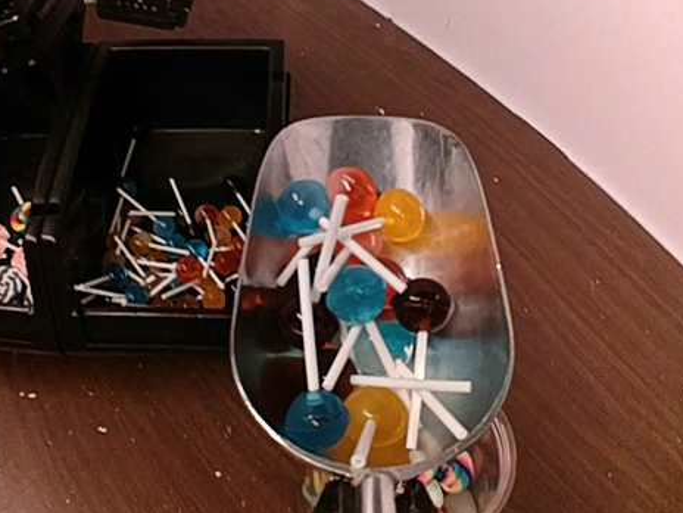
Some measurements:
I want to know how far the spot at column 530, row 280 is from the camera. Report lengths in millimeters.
The camera is 410 millimeters from the spot at column 530, row 280.

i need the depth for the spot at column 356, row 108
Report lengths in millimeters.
That's 507 millimeters.

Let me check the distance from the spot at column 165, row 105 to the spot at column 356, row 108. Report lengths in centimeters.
About 24.5 centimeters, straight-line.

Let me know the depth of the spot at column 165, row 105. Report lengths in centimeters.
The camera is 30.9 centimeters from the spot at column 165, row 105.

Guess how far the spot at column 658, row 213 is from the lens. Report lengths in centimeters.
Around 49.6 centimeters.

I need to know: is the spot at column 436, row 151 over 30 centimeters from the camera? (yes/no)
No

